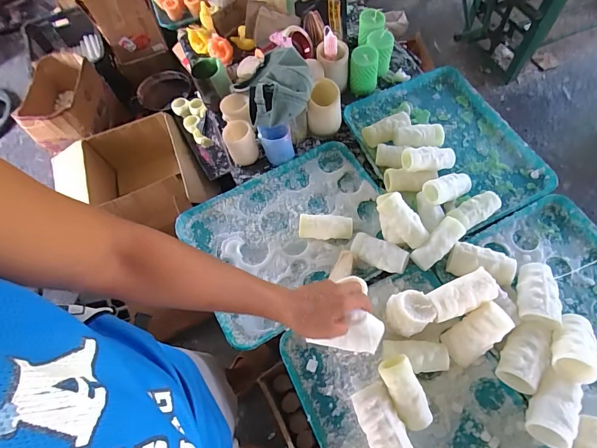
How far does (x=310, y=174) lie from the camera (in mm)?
838

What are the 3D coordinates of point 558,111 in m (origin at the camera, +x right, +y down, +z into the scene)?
(1.320, -0.568, 1.700)

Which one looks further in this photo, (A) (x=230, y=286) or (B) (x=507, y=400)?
(B) (x=507, y=400)

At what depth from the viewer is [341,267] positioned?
684 millimetres

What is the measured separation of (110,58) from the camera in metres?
1.742

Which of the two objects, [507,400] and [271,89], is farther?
[271,89]

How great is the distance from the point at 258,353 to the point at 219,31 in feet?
3.304

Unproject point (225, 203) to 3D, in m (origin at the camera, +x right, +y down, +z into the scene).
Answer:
(-0.161, -0.046, 0.809)

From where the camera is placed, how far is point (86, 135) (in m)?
1.514

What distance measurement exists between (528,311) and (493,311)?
76 millimetres

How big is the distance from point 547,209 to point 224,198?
71.0cm

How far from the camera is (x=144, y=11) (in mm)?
1602

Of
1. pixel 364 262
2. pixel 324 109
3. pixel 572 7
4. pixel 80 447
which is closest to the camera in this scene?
pixel 80 447

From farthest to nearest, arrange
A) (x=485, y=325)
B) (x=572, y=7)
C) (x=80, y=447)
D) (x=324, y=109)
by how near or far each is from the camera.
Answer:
(x=572, y=7) → (x=324, y=109) → (x=485, y=325) → (x=80, y=447)

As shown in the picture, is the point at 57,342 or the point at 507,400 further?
the point at 507,400

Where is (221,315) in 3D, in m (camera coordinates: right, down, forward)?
(-0.146, 0.177, 0.689)

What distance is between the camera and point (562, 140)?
1.646m

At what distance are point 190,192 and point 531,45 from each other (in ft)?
5.650

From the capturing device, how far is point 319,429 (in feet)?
1.968

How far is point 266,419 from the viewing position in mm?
1227

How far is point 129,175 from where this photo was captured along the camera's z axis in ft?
5.518

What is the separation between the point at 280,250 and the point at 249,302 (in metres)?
0.283

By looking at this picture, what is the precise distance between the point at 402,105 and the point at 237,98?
0.415 m
